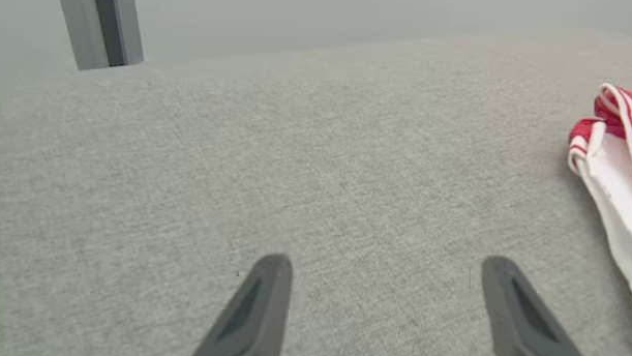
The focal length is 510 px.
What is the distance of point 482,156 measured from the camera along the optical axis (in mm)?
235

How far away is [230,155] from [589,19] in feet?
2.964

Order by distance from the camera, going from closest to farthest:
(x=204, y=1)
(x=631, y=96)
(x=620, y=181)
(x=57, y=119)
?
(x=620, y=181) → (x=631, y=96) → (x=57, y=119) → (x=204, y=1)

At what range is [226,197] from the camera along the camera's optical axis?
0.202 meters

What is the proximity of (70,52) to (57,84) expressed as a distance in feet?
1.087

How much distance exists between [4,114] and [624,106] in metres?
0.284

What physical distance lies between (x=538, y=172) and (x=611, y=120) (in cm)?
4.1

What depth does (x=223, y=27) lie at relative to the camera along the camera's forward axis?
2.139 feet

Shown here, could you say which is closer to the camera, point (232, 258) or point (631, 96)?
point (232, 258)

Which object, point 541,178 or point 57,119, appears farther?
point 57,119

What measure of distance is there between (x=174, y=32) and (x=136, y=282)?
20.38 inches

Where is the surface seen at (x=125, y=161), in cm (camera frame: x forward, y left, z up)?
(22.2, 7.6, 0.6)

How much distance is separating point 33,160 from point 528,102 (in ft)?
0.822

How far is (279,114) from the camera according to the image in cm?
26.5

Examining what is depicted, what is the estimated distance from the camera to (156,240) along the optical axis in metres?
0.181

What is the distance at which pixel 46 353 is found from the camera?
0.470 ft

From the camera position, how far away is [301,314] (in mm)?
154

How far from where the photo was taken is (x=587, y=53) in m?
0.398

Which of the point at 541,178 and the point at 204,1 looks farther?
the point at 204,1

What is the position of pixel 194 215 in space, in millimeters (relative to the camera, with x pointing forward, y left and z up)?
(193, 43, -14)

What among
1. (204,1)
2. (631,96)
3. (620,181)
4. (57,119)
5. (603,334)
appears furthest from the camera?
(204,1)

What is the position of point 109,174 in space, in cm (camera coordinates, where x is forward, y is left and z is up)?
(21.4, 7.9, 0.1)

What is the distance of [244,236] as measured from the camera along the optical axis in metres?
0.183
